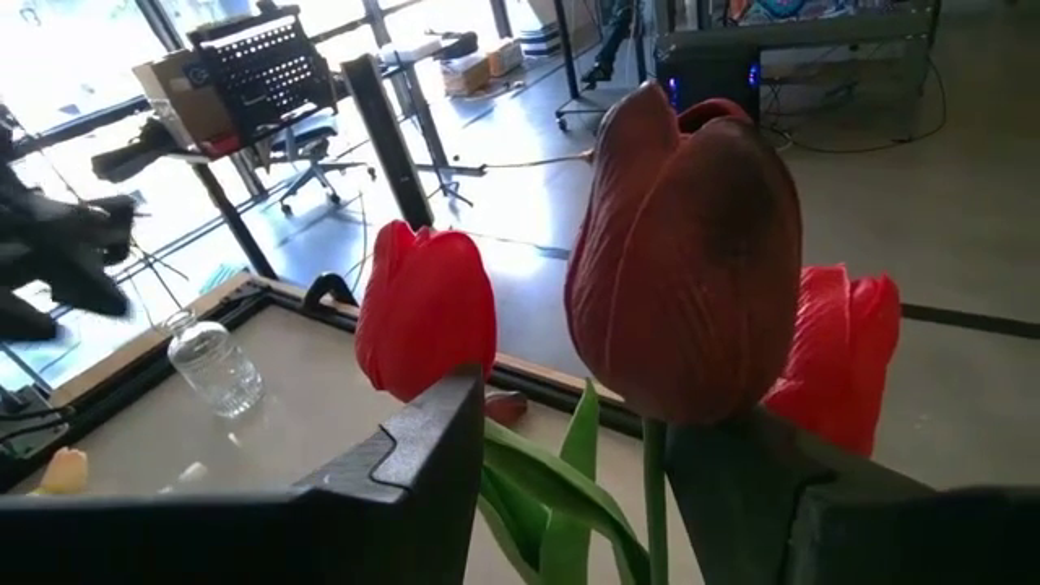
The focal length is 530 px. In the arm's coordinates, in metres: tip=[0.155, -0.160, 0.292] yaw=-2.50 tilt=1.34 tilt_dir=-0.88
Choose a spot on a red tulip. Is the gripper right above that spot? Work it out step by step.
Red tulip: pixel (680, 291)
Spot straight below the gripper: below the picture
Error right in the picture ≈ 0.018 m
Error up in the picture ≈ -0.020 m (measured in the arm's xy plane; from this camera angle, the point appears above the landing spot)
Picture right, in the arm's axes = (cos(yaw), sin(yaw)) = (cos(-2.50), sin(-2.50)) = (-0.801, -0.598)
Picture up, in the arm's axes = (-sin(yaw), cos(yaw)) = (0.598, -0.801)
Move = error right × picture right + error up × picture up = 0.018 × (-0.801, -0.598) + (-0.020) × (0.598, -0.801) = (-0.026, 0.005) m
Goal = tip + move = (0.155, -0.160) + (-0.026, 0.005) = (0.129, -0.155) m
Distance to move = √((-0.026)² + 0.005²) = 0.026 m
Lined up (within 0.02 m)? 0.026 ≥ 0.02, so no
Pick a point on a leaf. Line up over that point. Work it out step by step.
Leaf: pixel (564, 543)
Spot straight below the gripper: below the picture
Error right in the picture ≈ -0.014 m
Error up in the picture ≈ -0.003 m
Picture right, in the arm's axes = (cos(yaw), sin(yaw)) = (cos(-2.50), sin(-2.50)) = (-0.801, -0.598)
Picture up, in the arm's axes = (-sin(yaw), cos(yaw)) = (0.598, -0.801)
Move = error right × picture right + error up × picture up = -0.014 × (-0.801, -0.598) + (-0.003) × (0.598, -0.801) = (0.009, 0.011) m
Goal = tip + move = (0.155, -0.160) + (0.009, 0.011) = (0.164, -0.149) m
Distance to move = √(0.009² + 0.011²) = 0.014 m
Lined up before moving (within 0.02 m)? 0.014 < 0.02, so yes
